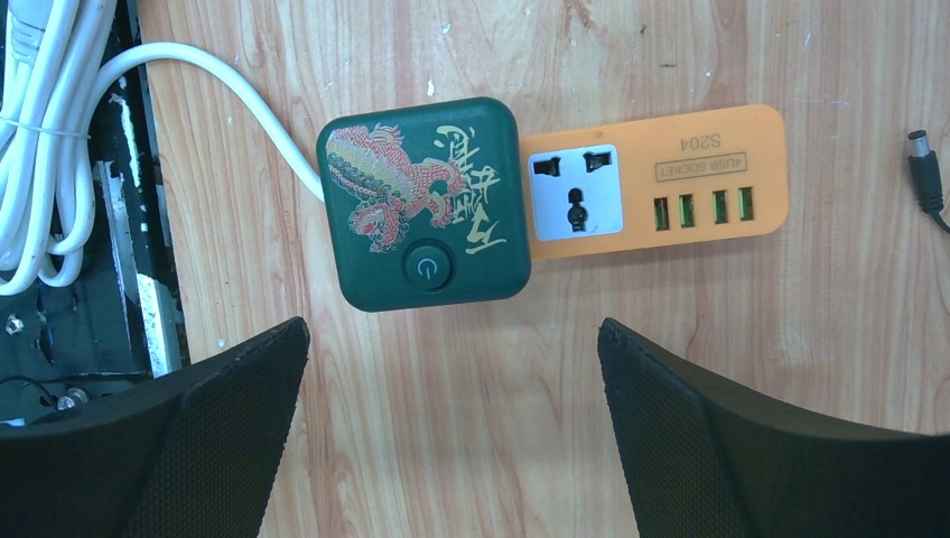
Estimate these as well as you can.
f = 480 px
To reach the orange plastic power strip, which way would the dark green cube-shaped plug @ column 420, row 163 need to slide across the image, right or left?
right
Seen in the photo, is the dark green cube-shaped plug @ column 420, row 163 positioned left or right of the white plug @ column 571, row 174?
left
